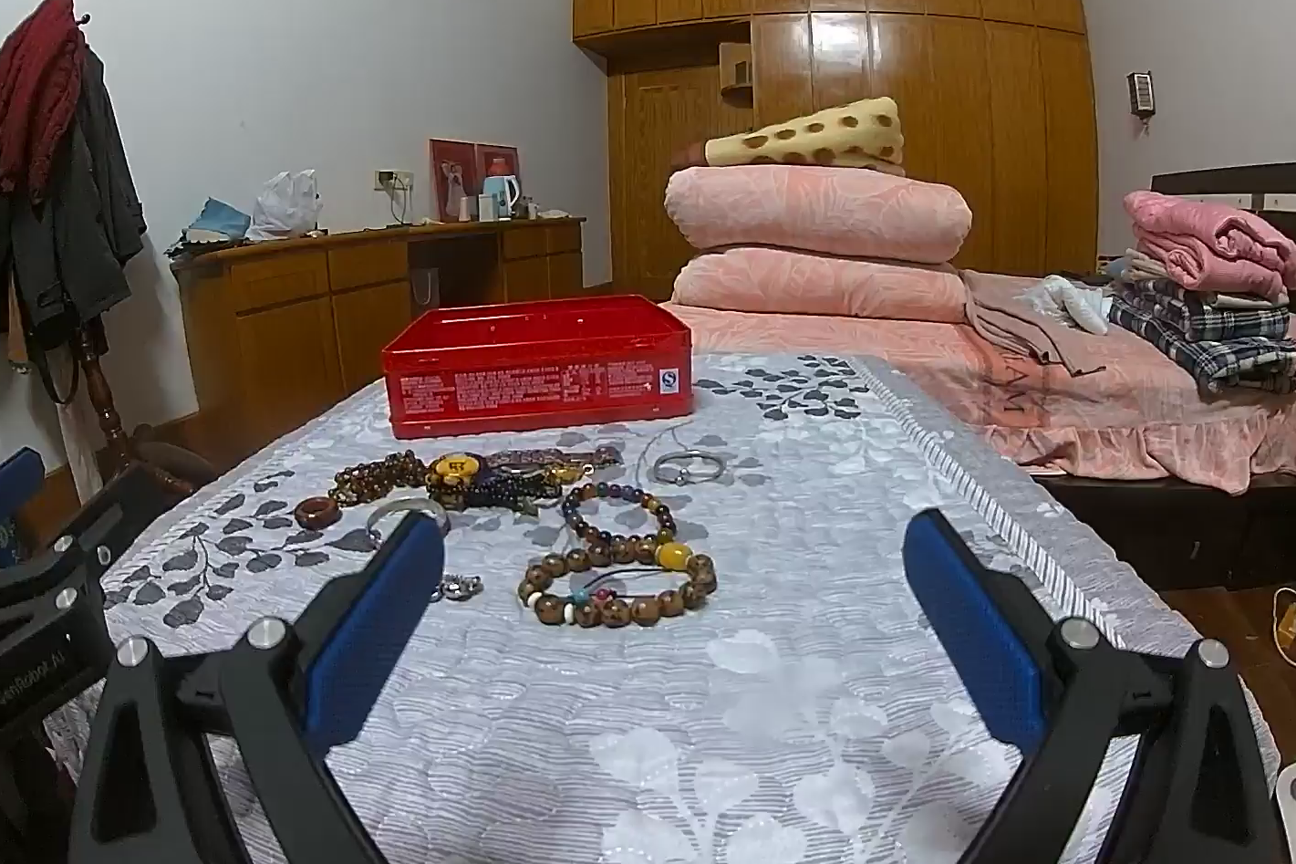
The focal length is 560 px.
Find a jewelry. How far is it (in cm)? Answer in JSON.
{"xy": [674, 476], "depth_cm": 34.5}
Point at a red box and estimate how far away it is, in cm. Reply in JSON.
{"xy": [578, 360], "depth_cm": 41.5}
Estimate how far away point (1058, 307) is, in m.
1.010
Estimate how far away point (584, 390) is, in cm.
42.1
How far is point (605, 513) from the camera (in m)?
0.301
